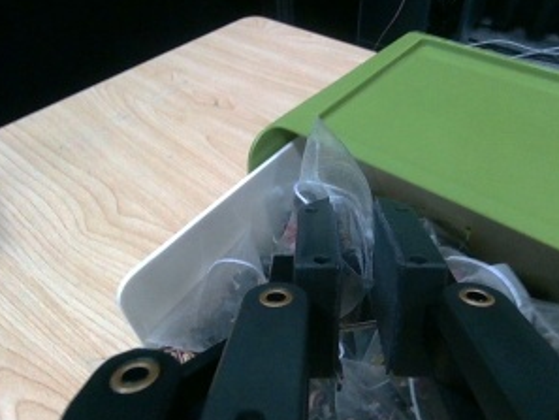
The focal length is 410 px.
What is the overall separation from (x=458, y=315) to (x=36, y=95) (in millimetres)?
897

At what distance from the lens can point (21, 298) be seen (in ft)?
0.918

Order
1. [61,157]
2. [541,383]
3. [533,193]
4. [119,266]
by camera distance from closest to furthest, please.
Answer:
1. [541,383]
2. [533,193]
3. [119,266]
4. [61,157]

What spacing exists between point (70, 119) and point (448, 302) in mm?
448

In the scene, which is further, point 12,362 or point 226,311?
point 12,362

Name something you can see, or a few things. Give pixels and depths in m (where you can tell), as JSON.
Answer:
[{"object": "green lid", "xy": [495, 123], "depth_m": 0.173}, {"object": "clear plastic packet", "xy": [334, 168]}, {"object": "white box", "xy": [196, 245], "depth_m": 0.160}]

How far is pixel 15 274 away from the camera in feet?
0.971

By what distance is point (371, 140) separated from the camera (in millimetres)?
168

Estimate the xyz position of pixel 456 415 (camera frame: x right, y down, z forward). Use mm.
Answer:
(29, 34, 65)

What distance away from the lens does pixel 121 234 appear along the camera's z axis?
0.314 metres

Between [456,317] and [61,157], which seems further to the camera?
[61,157]

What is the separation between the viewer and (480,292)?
7.0cm

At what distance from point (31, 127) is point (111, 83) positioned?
0.100 m

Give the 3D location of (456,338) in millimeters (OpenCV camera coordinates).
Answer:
(28, 21, 63)

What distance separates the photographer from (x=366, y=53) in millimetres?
503

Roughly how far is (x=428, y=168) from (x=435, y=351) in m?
0.094

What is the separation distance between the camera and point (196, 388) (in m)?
0.066

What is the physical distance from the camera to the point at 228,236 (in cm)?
17.2
